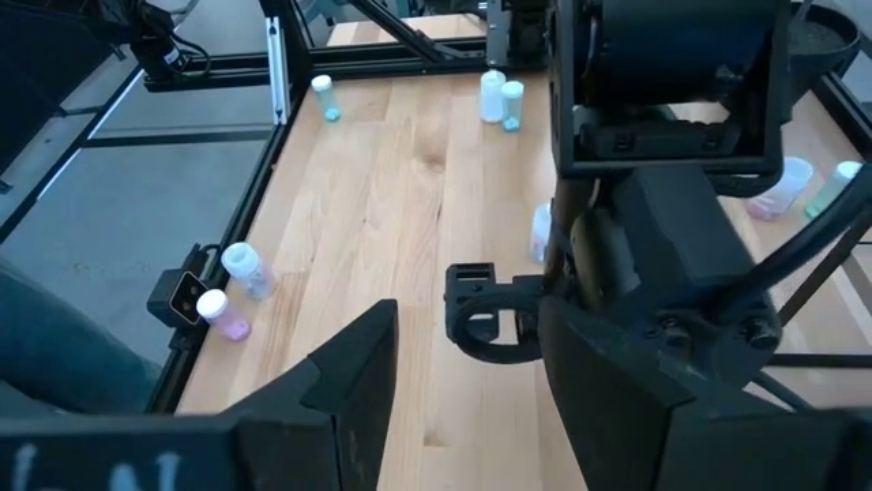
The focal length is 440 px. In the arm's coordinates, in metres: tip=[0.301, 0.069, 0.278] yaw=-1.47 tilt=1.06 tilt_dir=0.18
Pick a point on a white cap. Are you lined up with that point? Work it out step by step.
White cap: at (213, 302)
Going straight down, the gripper lands: below the picture
Gap right in the picture ≈ -0.249 m
Gap up in the picture ≈ 0.159 m
Picture right, in the arm's axes = (cos(yaw), sin(yaw)) = (cos(-1.47), sin(-1.47)) = (0.101, -0.995)
Picture up, in the arm's axes = (-sin(yaw), cos(yaw)) = (0.995, 0.101)
Move = gap right × picture right + gap up × picture up = -0.249 × (0.101, -0.995) + 0.159 × (0.995, 0.101) = (0.133, 0.264) m
Goal = tip + move = (0.301, 0.069) + (0.133, 0.264) = (0.434, 0.333) m
Length of the move = √(0.133² + 0.264²) = 0.296 m
Lined up (within 0.02 m)? 0.296 ≥ 0.02, so no
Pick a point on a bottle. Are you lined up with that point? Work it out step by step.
Bottle: at (247, 268)
Going straight down, the gripper lands: below the picture
Gap right in the picture ≈ -0.232 m
Gap up in the picture ≈ 0.202 m
Picture right, in the arm's axes = (cos(yaw), sin(yaw)) = (cos(-1.47), sin(-1.47)) = (0.101, -0.995)
Picture up, in the arm's axes = (-sin(yaw), cos(yaw)) = (0.995, 0.101)
Move = gap right × picture right + gap up × picture up = -0.232 × (0.101, -0.995) + 0.202 × (0.995, 0.101) = (0.178, 0.251) m
Goal = tip + move = (0.301, 0.069) + (0.178, 0.251) = (0.479, 0.320) m
Length of the move = √(0.178² + 0.251²) = 0.308 m
Lined up (within 0.02 m)? 0.308 ≥ 0.02, so no
